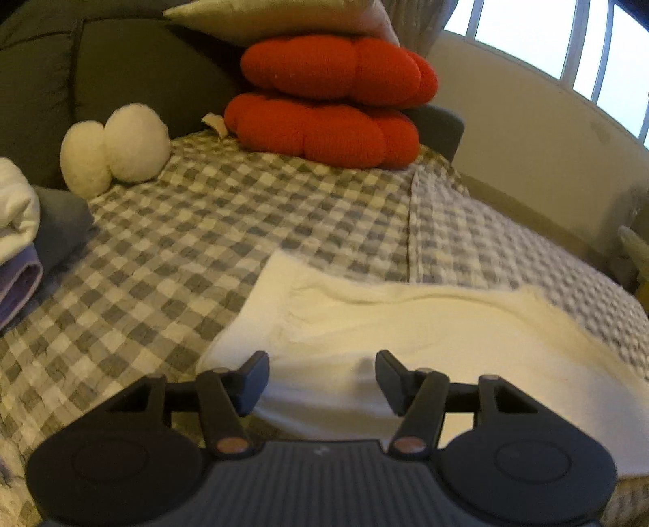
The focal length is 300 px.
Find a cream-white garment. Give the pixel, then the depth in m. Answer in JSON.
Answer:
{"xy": [405, 344], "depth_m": 0.190}

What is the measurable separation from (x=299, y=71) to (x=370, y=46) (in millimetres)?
121

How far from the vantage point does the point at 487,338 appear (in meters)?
0.198

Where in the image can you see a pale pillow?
(276, 18)

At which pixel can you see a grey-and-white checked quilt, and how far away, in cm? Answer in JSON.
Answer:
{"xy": [211, 243], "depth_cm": 26.4}

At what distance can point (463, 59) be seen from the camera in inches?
57.80

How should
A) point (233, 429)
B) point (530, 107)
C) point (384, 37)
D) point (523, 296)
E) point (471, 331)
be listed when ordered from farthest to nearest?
1. point (530, 107)
2. point (384, 37)
3. point (523, 296)
4. point (471, 331)
5. point (233, 429)

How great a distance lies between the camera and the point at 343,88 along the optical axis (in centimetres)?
39.0

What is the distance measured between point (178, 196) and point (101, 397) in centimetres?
25.5

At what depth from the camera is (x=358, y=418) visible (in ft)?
0.485

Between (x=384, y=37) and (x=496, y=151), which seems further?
(x=496, y=151)

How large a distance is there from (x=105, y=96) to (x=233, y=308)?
443 millimetres

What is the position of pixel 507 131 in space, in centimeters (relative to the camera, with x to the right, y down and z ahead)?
(130.8, -107.5, 162.1)

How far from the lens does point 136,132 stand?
28.3 centimetres

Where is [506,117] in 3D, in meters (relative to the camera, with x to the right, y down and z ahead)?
(1.289, -1.166, 1.564)

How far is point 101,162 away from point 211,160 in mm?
152

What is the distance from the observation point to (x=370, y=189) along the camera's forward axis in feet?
1.250

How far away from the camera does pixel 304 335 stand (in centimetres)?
18.5

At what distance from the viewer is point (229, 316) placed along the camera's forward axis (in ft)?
0.673

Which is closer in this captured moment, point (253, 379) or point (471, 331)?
point (253, 379)
